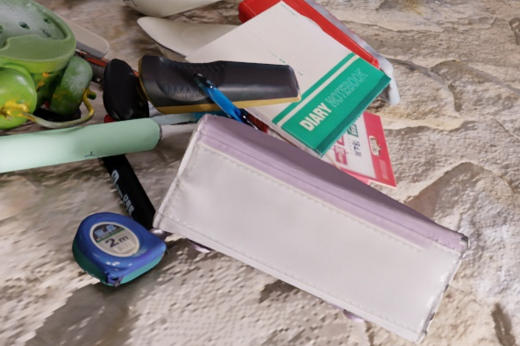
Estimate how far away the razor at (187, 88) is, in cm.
67.8
